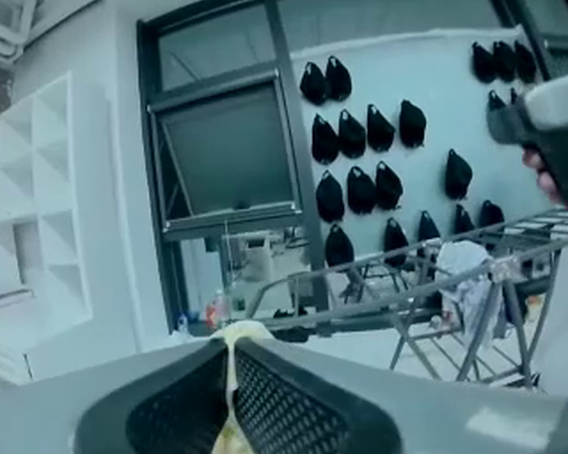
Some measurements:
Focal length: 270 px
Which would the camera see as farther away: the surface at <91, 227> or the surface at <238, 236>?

the surface at <238, 236>

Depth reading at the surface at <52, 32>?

1.24 meters

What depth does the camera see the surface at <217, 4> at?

1.46 meters

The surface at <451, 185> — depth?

1.40 meters

